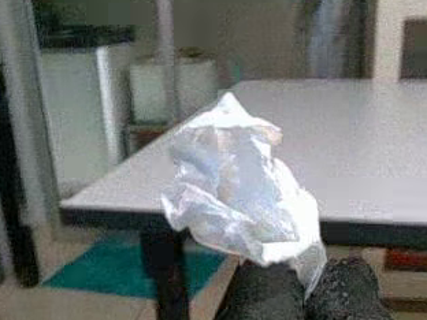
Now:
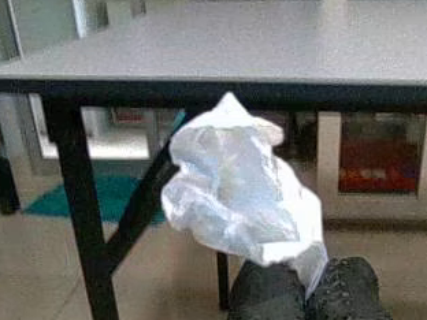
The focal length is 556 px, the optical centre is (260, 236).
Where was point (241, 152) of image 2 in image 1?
moved
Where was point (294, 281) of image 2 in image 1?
on the gripper
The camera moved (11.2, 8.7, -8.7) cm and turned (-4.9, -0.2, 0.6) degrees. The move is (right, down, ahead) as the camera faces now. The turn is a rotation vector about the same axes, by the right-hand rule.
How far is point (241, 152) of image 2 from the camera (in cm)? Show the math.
In image 1: it moved, so can't triangulate
Estimated depth: about 9.2 cm
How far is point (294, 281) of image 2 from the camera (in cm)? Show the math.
In image 1: it moves with the camera, so can't triangulate
Estimated depth: about 8.4 cm
